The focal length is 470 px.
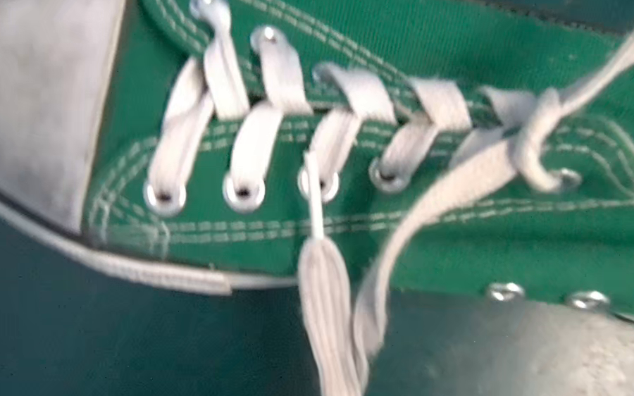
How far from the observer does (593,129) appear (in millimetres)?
100

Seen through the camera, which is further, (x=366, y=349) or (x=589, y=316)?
(x=589, y=316)

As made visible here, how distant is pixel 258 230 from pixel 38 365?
94mm

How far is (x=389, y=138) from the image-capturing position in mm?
104

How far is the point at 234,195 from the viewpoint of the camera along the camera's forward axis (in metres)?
0.107

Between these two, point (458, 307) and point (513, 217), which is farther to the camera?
point (458, 307)

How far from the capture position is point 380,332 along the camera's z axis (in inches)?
4.11

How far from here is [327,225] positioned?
0.344 ft

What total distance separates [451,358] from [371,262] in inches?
2.25

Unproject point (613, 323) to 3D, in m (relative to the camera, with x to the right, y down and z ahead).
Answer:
(0.089, 0.035, 0.139)

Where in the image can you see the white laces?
(334, 335)

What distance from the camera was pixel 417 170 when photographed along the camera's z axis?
4.07 inches

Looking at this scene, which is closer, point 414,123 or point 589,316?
point 414,123

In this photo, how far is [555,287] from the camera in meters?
0.100

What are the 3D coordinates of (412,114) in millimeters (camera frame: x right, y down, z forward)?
(21, -17, 105)

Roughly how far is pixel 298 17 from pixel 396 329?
88 mm

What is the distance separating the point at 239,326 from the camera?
14.6 cm

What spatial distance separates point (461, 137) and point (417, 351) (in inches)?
2.67
